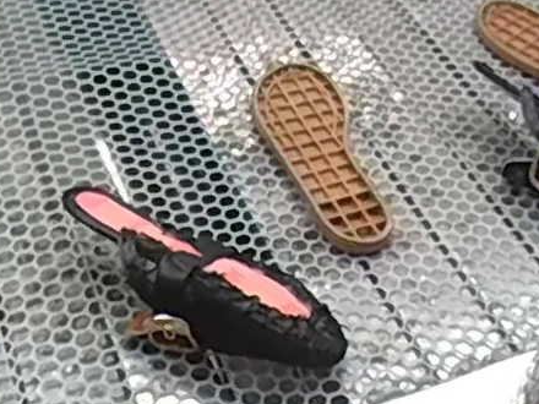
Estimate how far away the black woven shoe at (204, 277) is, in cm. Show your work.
Edge pixels: (70, 214), (345, 338)
Physical size parallel to the image plane ≈ 20.8 cm
Apparent size = √((345 − 70)² + (338 − 214)²) = 302 px
Focal length ≈ 840 px
Depth = focal length × physical size / apparent size = 840 × 20.8 / 302 = 57.9 cm
